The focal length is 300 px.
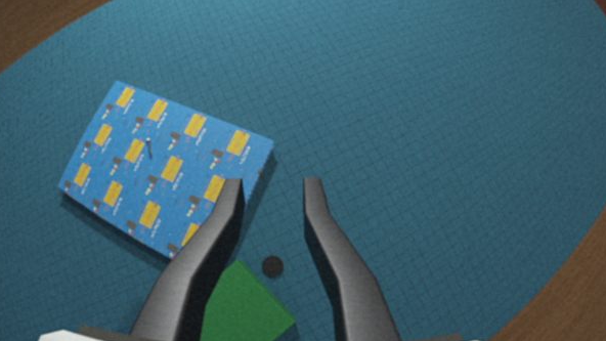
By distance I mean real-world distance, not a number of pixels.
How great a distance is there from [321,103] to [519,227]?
30.1cm

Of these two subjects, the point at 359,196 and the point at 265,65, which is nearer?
the point at 359,196

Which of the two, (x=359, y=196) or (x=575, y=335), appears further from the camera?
(x=575, y=335)

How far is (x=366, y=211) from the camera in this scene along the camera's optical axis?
1.039ft

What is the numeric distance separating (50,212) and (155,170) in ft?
0.558

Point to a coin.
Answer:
[272, 265]

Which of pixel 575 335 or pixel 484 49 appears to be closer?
pixel 484 49

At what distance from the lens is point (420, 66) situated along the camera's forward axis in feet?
1.238

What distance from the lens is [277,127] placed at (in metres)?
0.338

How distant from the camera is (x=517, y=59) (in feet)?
1.321

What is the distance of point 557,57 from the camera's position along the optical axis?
1.379 feet

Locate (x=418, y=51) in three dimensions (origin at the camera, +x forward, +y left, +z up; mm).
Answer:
(385, -162, 166)

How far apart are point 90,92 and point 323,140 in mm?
325

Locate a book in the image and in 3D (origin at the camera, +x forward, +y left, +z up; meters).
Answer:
(164, 178), at (0.298, 0.146, -0.009)

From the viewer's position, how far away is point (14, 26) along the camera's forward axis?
1.466 metres

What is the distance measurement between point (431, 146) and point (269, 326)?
0.267 metres

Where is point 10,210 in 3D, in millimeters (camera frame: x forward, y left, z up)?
(284, 409, -58)

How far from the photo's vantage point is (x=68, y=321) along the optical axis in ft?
0.837

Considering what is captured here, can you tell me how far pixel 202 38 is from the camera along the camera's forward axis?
0.371m

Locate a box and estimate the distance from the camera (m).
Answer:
(243,312), 0.252 m
